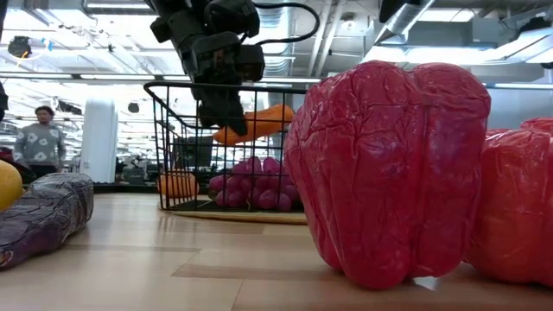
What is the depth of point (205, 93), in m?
0.357
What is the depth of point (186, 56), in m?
0.388
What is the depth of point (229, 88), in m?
0.373
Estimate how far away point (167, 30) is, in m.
0.411
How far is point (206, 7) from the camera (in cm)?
41.7
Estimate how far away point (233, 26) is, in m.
0.415
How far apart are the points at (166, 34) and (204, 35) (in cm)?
15.1
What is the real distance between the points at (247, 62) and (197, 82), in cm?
7.6
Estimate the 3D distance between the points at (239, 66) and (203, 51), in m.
0.103
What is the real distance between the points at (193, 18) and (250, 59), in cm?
10.0
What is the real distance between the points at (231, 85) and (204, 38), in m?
0.072
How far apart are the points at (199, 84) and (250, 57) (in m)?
0.081
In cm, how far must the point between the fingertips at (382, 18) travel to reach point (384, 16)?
0.7
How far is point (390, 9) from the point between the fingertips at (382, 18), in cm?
1.8
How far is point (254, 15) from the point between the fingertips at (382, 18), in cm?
23.7
